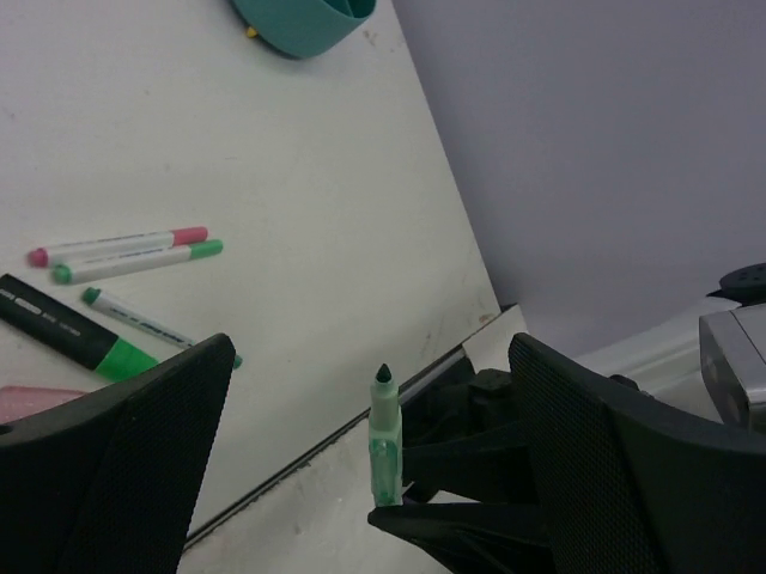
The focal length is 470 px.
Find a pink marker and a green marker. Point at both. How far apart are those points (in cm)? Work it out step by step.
Pink marker: at (52, 256), depth: about 29.5 cm
Green marker: at (384, 391), depth: about 17.4 cm
Gap across the image: about 22.2 cm
Depth gap = 29.5 - 17.4 = 12.1 cm
Total distance = sqrt(gap across the image^2 + depth gap^2) = sqrt(22.2^2 + 12.1^2) = 25.3 cm
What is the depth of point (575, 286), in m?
0.71
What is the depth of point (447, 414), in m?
0.50
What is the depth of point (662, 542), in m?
0.07
